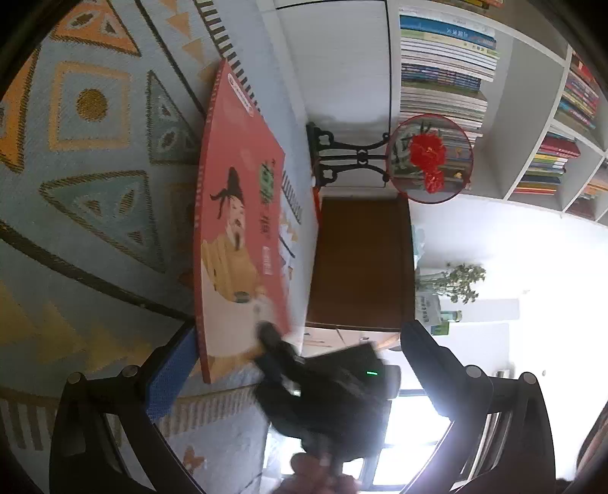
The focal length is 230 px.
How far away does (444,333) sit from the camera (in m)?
1.062

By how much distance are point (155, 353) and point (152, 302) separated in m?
0.044

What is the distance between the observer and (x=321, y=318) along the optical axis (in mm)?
511

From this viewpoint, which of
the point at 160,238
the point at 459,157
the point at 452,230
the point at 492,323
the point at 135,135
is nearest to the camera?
the point at 135,135

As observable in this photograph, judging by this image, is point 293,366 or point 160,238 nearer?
point 160,238

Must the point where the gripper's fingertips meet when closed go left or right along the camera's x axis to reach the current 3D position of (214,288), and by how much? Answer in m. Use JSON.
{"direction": "left", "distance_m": 0.045}

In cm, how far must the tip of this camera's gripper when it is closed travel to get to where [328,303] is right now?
40.5

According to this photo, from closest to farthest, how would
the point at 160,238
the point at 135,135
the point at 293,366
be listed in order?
the point at 135,135, the point at 160,238, the point at 293,366

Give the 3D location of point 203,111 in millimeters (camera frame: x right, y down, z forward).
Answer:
(-69, -101, 133)

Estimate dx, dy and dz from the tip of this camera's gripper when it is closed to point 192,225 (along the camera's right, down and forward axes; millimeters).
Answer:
(-71, -53, 10)

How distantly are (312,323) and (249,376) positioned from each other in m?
0.299

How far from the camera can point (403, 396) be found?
1.420m

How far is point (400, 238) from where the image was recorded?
55.5 cm

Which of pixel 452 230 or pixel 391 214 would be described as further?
pixel 452 230

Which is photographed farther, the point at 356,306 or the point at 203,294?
the point at 356,306

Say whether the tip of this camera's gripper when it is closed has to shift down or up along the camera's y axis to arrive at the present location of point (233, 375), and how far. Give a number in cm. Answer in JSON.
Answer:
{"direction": "down", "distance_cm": 8.1}

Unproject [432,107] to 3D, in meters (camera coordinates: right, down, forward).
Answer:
(0.283, -0.315, 0.375)

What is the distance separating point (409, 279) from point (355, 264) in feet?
0.449

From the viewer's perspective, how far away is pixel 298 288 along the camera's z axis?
405mm

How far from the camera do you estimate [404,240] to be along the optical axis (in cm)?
54.5

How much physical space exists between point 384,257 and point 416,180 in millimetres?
198

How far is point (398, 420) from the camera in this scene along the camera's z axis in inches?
53.33

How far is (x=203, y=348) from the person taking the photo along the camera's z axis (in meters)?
0.100

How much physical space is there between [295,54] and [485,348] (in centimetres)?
217.9

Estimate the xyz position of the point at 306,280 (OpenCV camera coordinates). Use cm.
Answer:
(1.0, 5.5, 47.0)

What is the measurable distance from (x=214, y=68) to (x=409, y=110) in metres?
0.435

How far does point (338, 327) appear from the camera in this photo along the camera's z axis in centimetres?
50.0
